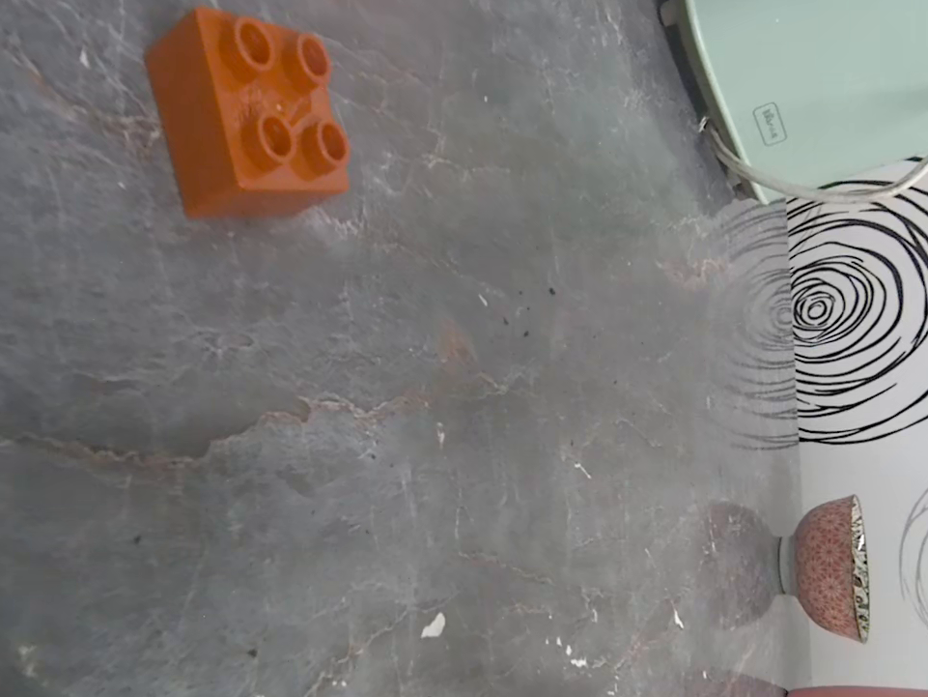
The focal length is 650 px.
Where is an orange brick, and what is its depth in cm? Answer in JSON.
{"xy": [239, 75], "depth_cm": 12.6}
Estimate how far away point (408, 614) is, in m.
0.182
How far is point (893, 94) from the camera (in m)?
0.412
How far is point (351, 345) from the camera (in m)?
0.172
